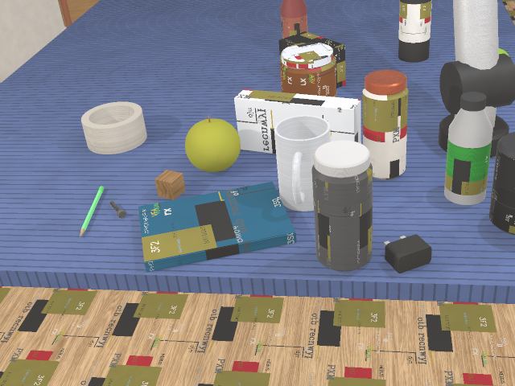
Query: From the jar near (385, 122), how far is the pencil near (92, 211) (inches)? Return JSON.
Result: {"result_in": 16.7}
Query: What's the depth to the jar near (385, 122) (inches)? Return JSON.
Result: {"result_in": 34.9}
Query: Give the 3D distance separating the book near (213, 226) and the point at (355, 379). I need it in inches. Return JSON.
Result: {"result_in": 43.7}
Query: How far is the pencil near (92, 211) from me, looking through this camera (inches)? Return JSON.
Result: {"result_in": 36.6}
